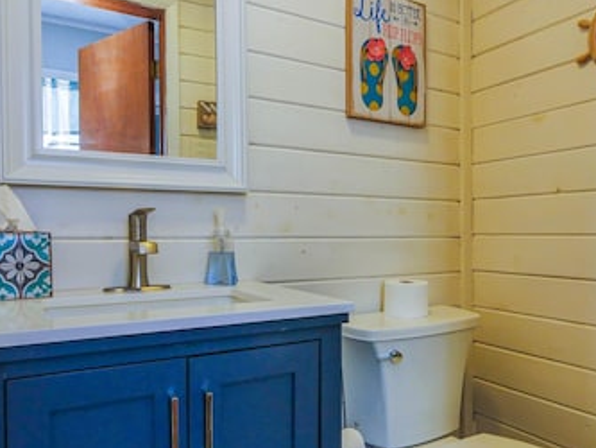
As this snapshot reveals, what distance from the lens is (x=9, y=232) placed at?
119cm

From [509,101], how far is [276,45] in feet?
2.70

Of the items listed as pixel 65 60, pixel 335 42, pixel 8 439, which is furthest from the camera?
pixel 335 42

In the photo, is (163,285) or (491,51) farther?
(491,51)

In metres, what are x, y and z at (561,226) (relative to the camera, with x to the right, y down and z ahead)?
(0.83, 0.01, 1.56)

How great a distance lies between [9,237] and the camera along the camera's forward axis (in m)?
1.18

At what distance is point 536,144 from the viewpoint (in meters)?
1.65

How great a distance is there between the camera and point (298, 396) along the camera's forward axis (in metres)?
1.02

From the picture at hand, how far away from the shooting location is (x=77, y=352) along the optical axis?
842mm

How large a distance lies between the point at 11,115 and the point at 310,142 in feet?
2.60

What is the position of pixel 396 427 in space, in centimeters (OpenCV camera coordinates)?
(29, 59, 144)

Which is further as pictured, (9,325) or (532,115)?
(532,115)

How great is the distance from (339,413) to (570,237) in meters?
0.97

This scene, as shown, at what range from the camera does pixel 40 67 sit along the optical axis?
1275 millimetres

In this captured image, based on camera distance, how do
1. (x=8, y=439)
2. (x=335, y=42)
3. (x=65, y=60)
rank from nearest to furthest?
(x=8, y=439) < (x=65, y=60) < (x=335, y=42)

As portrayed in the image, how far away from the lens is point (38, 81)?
1272mm

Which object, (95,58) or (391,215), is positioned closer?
(95,58)

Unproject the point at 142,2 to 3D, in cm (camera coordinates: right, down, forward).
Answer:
(-41, -58, 141)

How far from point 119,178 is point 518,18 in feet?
4.55

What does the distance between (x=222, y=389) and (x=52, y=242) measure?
611mm

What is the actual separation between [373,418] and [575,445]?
64 centimetres

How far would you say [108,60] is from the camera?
135 centimetres

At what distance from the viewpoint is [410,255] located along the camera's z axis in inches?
69.8
